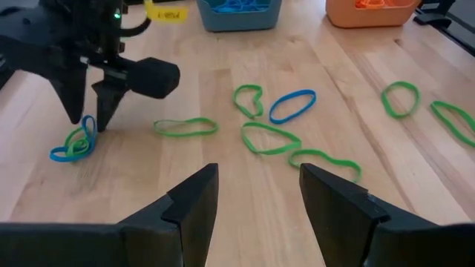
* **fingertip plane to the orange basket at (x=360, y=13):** 35.4 centimeters
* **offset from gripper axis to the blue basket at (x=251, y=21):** Right 0.9 centimeters and up 10.1 centimeters
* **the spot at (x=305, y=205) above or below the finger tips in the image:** Below
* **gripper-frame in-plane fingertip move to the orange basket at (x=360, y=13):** Right 19.3 centimeters and up 11.2 centimeters
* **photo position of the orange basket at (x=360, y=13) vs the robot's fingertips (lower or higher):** Higher
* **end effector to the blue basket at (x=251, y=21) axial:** 36.7 centimeters
